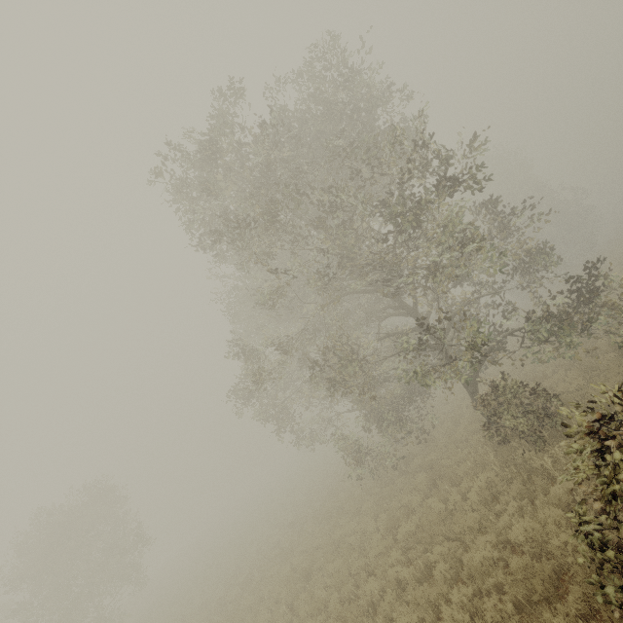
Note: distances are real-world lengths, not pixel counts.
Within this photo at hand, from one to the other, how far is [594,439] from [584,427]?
0.92ft

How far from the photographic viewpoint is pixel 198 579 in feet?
80.1

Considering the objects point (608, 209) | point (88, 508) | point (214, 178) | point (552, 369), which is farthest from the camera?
point (608, 209)

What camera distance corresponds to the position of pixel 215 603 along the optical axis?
16547mm

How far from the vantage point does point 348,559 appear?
1154cm

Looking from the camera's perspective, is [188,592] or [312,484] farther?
[312,484]

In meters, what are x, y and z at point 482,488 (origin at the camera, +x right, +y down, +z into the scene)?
(5.48, 5.67, 9.99)

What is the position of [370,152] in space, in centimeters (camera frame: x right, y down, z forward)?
(245, -662, 1296)

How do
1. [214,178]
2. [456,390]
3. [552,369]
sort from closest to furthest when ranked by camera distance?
1. [214,178]
2. [552,369]
3. [456,390]

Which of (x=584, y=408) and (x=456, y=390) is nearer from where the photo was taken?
(x=584, y=408)

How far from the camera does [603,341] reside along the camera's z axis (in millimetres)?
13320

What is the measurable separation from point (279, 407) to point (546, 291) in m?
32.1

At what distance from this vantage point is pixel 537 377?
1460 cm

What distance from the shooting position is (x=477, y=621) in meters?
5.67

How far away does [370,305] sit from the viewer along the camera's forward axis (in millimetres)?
18484

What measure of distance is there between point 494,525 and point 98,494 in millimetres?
29168

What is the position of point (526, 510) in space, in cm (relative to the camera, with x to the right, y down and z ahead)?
(572, 530, 830)

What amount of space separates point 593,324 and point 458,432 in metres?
7.28

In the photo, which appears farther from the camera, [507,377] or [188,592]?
[188,592]

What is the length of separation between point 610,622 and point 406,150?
16.3m

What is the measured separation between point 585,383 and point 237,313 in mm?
17780
